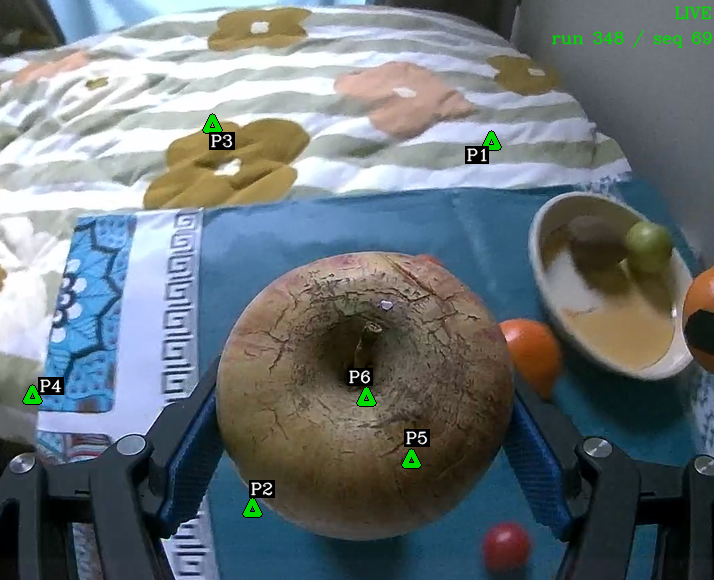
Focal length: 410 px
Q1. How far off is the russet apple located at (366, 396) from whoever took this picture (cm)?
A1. 7.5 centimeters.

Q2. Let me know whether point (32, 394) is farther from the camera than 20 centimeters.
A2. Yep.

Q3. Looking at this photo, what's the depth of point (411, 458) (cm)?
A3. 7.0 centimeters.

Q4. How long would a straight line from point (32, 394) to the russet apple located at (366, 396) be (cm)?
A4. 55.3 centimeters.

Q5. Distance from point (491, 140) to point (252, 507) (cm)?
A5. 75.6 centimeters.

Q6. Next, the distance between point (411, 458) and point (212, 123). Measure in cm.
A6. 76.2 centimeters.

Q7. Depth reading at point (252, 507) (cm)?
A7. 22.1 centimeters.

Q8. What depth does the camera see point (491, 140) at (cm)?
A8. 74.7 centimeters.

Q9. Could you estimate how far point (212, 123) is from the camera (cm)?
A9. 69.0 centimeters.

